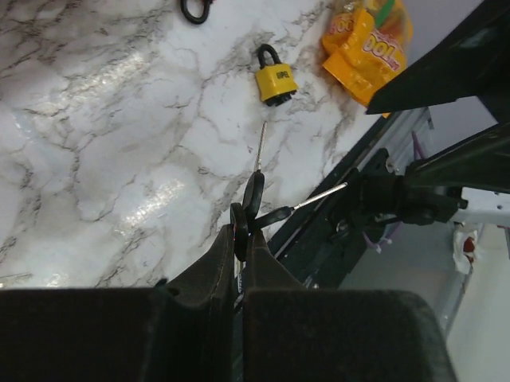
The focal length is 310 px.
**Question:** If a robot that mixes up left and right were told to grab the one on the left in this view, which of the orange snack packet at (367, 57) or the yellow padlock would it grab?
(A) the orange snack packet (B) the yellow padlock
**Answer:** A

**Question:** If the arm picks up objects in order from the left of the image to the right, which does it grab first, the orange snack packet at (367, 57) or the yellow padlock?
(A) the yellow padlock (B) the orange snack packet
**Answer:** A

